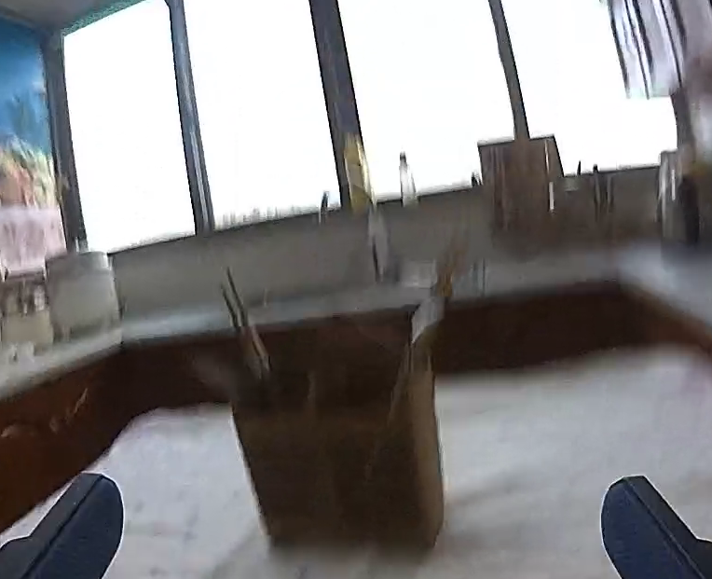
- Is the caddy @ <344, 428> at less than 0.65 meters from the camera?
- yep
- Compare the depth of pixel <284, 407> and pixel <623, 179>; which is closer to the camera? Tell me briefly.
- Pixel <284, 407>, it seems.
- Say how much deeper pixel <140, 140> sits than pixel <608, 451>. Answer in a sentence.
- I'd say 1.83 meters.
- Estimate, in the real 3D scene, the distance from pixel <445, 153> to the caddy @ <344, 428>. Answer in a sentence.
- It's about 1.81 meters.
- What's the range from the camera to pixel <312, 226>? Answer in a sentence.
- Pixel <312, 226> sits about 2.07 meters away.
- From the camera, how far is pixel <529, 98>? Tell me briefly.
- Estimated at 1.99 meters.
